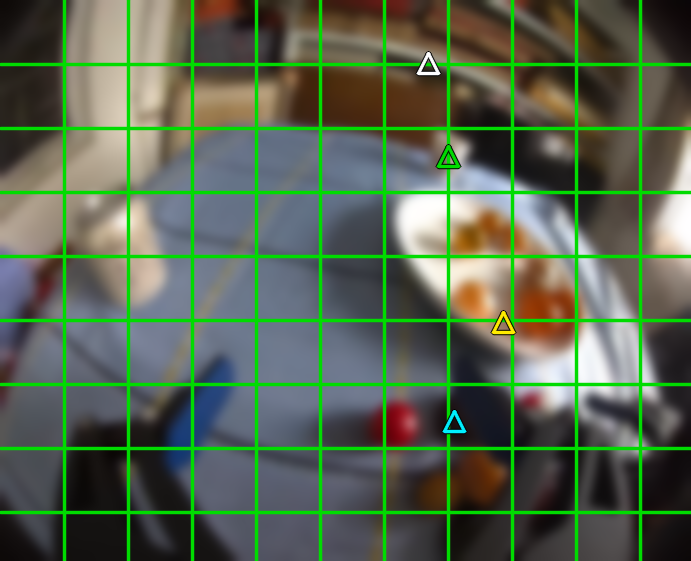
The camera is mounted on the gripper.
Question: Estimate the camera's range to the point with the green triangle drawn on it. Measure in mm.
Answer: Its depth is about 411 millimeters.

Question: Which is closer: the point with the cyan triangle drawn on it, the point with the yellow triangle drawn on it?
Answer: Looks like the point with the cyan triangle drawn on it.

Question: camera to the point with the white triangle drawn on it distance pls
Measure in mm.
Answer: Approximately 916 millimeters.

